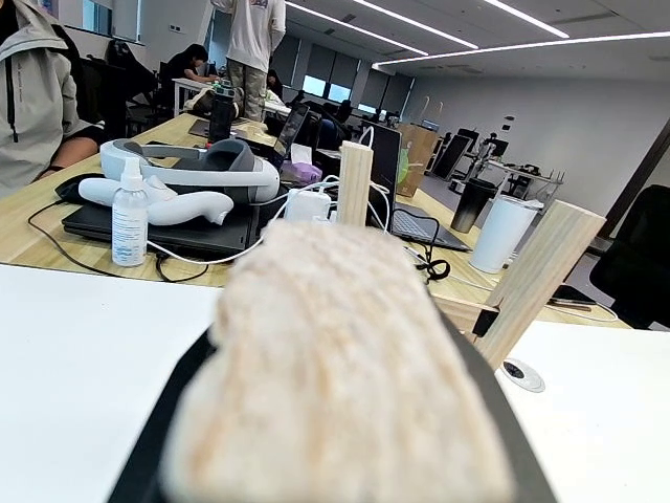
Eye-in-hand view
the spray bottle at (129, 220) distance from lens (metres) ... 0.382
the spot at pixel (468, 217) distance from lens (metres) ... 1.007
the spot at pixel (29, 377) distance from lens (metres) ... 0.243
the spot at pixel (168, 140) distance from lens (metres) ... 1.030
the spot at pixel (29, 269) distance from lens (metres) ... 0.345
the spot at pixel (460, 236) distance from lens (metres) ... 0.977
